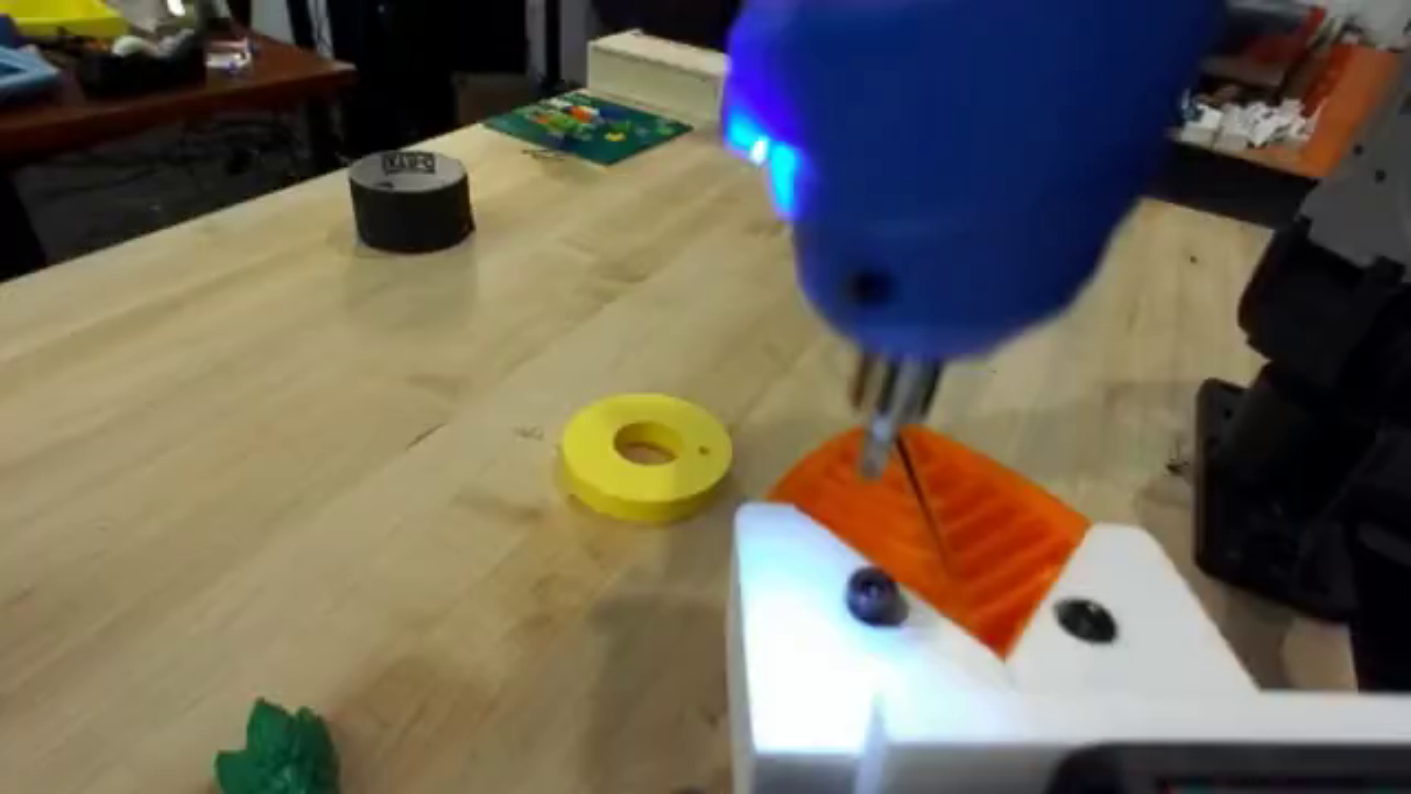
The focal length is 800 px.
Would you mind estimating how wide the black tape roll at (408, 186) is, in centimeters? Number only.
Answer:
8.1
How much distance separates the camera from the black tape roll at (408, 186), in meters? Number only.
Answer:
0.588
